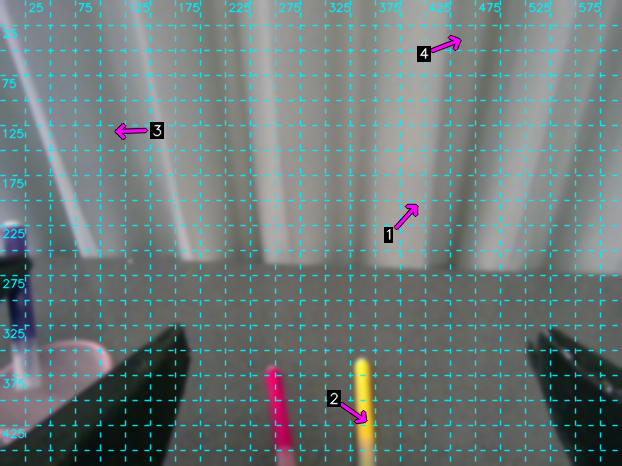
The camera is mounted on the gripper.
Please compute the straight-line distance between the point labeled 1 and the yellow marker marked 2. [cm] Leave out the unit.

30.8

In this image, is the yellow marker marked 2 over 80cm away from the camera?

Nope.

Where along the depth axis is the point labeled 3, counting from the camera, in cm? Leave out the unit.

60.8

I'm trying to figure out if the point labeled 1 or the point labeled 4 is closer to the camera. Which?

point labeled 4

